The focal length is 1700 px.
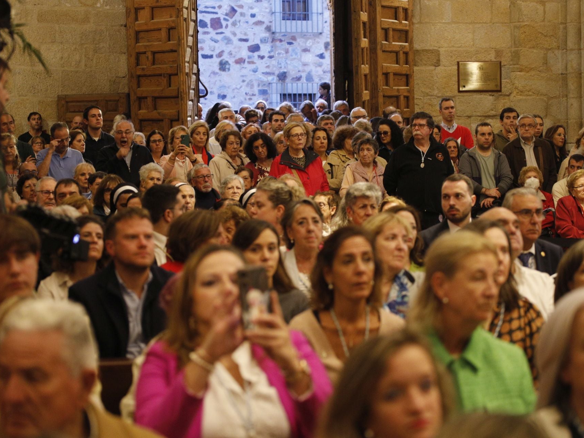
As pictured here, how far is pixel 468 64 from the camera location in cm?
2629

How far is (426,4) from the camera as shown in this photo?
2591 centimetres

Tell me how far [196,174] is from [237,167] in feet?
7.08

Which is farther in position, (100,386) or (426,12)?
(426,12)

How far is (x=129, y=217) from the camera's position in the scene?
7.99 meters

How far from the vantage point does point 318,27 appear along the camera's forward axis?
158 ft

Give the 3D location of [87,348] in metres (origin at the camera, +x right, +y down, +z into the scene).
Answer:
(-0.52, 0.33, 4.28)

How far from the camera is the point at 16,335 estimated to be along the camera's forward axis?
4096mm

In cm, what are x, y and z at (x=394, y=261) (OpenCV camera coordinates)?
(51, 21, 839)

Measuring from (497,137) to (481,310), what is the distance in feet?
55.5

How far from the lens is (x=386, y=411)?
159 inches

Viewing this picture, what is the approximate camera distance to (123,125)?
1717 cm

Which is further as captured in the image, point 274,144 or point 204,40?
point 204,40

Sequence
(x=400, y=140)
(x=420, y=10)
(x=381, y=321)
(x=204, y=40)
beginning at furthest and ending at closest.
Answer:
(x=204, y=40) > (x=420, y=10) > (x=400, y=140) > (x=381, y=321)

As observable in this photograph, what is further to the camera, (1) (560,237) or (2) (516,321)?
(1) (560,237)

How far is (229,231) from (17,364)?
650 centimetres

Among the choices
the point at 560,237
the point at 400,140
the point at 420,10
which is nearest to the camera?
the point at 560,237

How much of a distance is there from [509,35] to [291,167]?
10.9 metres

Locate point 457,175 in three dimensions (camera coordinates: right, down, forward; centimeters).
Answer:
(115, -30, 1177)

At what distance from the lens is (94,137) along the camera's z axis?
19.5 metres

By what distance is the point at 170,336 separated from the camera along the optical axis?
5282 millimetres

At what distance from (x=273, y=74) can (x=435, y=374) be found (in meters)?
43.0

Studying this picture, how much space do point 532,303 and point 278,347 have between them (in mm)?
2751
